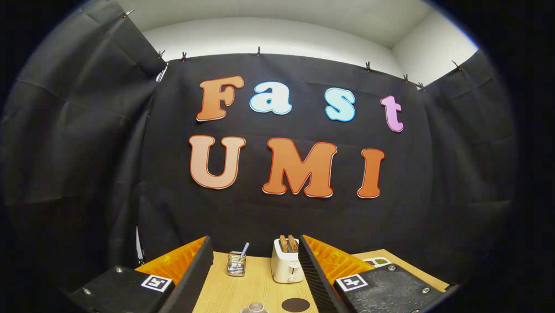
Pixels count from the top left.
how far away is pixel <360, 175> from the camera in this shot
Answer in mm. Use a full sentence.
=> Pixel <360, 175> lies at roughly 874 mm from the camera.
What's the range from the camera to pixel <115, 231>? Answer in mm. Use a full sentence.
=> From the lens, pixel <115, 231> is about 553 mm away.
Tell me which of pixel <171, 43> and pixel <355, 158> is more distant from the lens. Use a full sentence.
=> Out of pixel <171, 43> and pixel <355, 158>, the one further from the camera is pixel <171, 43>.
